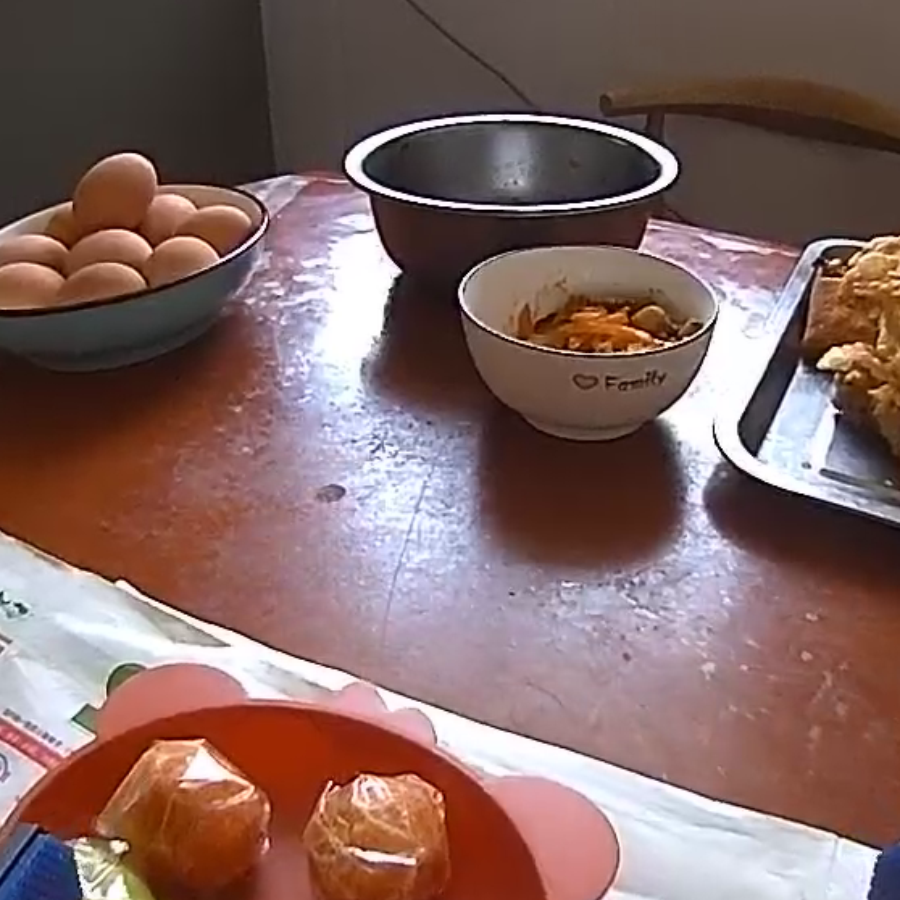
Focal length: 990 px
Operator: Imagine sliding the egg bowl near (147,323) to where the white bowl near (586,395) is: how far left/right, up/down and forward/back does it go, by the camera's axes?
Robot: Right 21 cm, down 5 cm and back 7 cm
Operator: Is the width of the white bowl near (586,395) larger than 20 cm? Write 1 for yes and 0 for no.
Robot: 0
